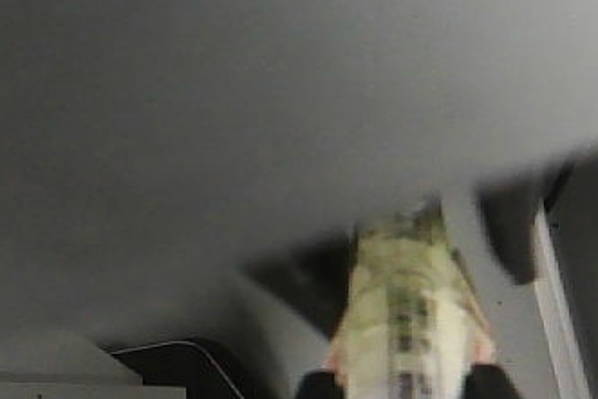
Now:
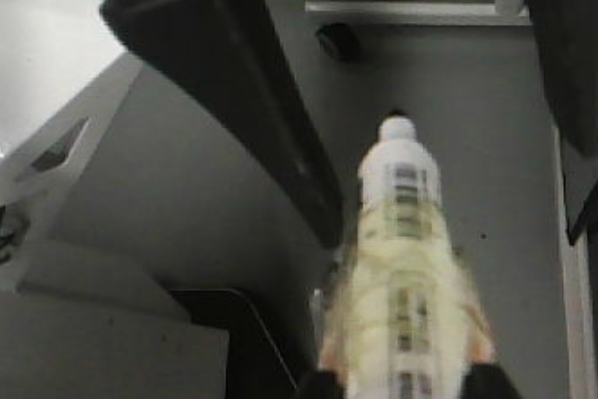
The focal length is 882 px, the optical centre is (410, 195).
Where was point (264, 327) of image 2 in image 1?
[226, 377]
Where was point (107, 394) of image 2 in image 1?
out of view
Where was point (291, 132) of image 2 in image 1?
moved
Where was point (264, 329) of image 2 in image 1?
[226, 379]
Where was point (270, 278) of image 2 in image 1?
[227, 325]
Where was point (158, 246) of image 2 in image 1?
[102, 312]
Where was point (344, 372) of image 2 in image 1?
on the gripper
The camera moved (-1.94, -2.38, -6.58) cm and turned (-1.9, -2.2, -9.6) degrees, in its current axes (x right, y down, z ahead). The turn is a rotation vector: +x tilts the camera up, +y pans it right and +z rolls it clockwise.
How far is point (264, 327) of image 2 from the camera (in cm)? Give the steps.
Match in image 1: (226, 377)
Lens distortion: small
With the camera's turn undone = (226, 377) rotated by (1.9, 2.2, 9.6) degrees = (237, 316)
Shift in x = 237 - 264 = -27 px
Pixels from centre = 237 - 410 = -173 px
Depth = (focal length * move right - pixels from centre * move ahead) / shift = (882 * (-1.94) - (-173) * (-6.58)) / (-27) = (-1711.08 - 1138.34) / (-27) = -2849.42 / (-27) = 105.5 cm
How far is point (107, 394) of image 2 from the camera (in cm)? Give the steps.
Match in image 1: out of view, so can't triangulate
Estimated depth ~ 71.9 cm
